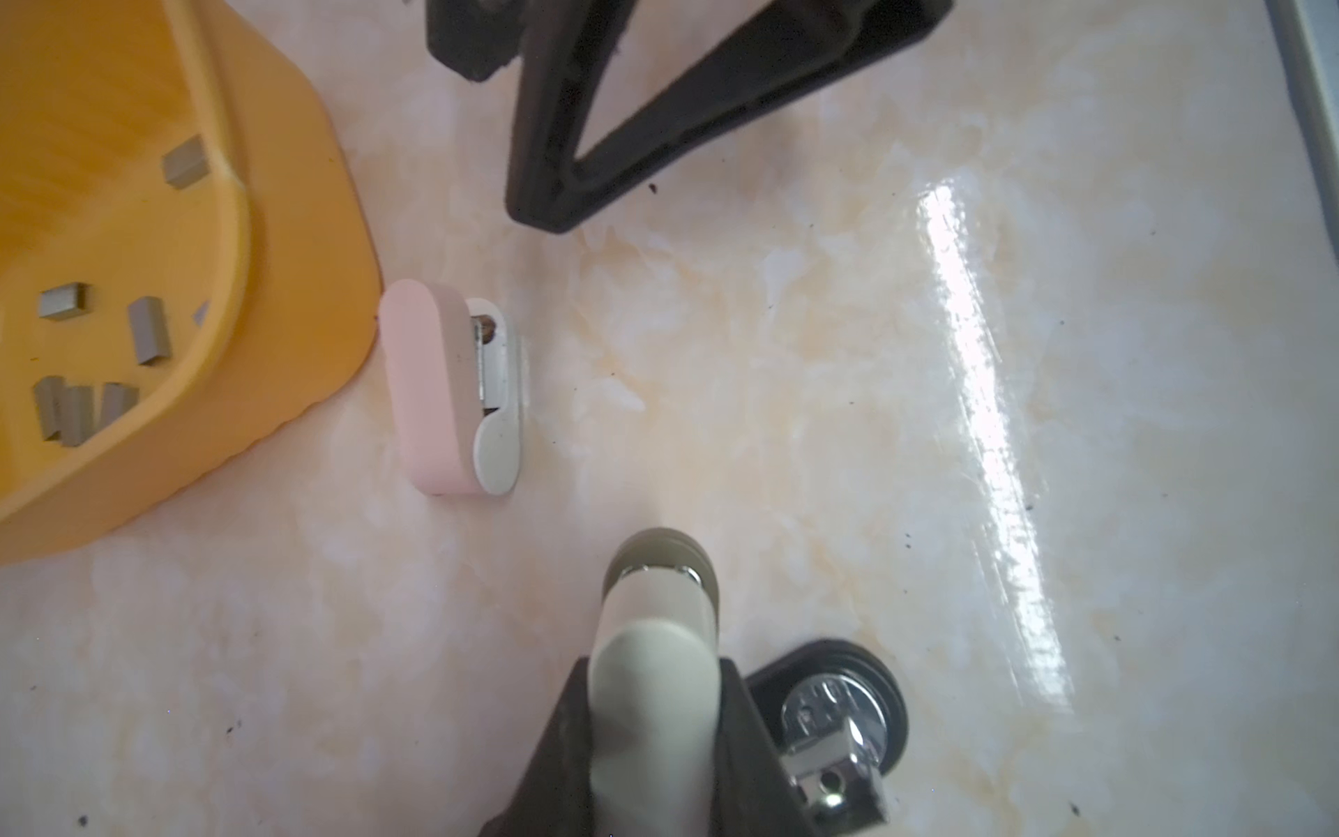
What's the minimum gripper opening that fits around the small pink stapler? Answer in metres.
0.041 metres
Order the yellow tray and the small pink stapler by distance to the camera: which is closest?
the small pink stapler
